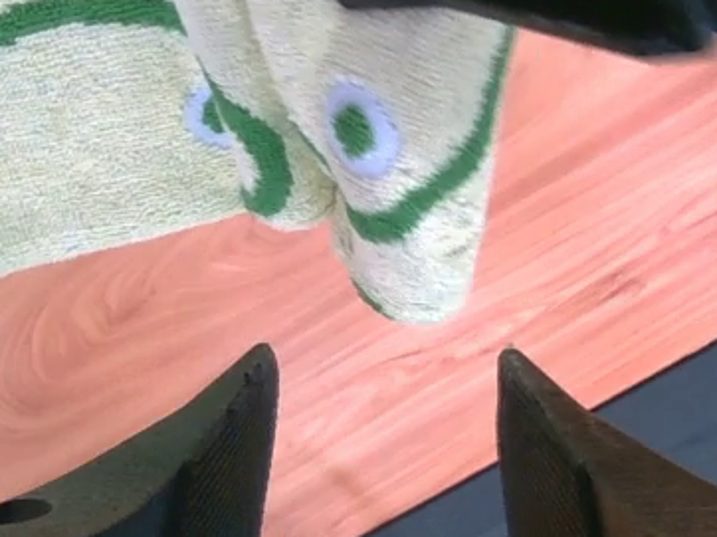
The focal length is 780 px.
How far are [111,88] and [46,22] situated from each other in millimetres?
20

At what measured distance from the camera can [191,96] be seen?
193 millimetres

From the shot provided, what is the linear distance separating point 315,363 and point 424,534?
13.4 cm

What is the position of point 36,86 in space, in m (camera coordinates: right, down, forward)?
(-0.076, -0.043, 0.186)

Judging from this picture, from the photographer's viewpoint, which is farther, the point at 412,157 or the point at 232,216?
the point at 232,216

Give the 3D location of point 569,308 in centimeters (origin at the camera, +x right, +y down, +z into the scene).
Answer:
(8.0, 1.5, 28.9)

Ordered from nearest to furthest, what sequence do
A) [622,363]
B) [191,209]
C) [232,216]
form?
[191,209] → [232,216] → [622,363]

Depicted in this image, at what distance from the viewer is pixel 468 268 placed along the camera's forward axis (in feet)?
0.591

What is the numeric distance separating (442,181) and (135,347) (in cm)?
14.7

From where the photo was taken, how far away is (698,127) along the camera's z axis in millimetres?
245

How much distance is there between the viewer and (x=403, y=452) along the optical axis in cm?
32.8

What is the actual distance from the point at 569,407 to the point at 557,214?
0.509 ft

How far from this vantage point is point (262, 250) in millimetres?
246

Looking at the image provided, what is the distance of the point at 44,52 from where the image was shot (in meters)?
0.181

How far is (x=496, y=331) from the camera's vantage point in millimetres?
291

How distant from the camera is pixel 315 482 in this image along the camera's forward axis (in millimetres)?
330

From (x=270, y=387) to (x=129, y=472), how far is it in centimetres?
5.0

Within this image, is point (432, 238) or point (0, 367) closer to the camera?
point (432, 238)

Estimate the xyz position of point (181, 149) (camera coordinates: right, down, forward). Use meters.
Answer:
(-0.046, -0.031, 0.201)

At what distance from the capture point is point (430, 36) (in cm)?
14.0

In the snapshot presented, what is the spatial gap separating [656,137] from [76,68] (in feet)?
0.570

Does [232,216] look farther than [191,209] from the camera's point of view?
Yes

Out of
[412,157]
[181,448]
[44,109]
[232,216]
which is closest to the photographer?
[181,448]
